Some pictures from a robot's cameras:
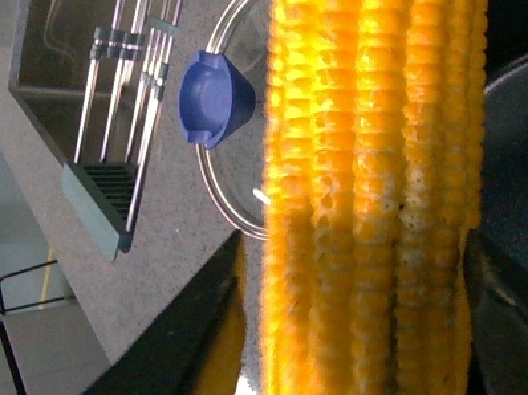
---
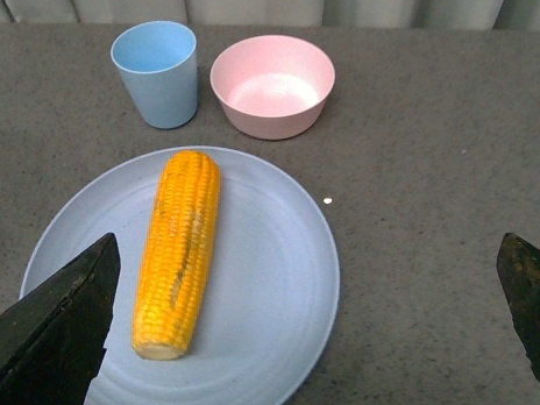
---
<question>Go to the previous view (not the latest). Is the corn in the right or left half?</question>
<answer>right</answer>
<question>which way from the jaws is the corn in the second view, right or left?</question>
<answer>left</answer>
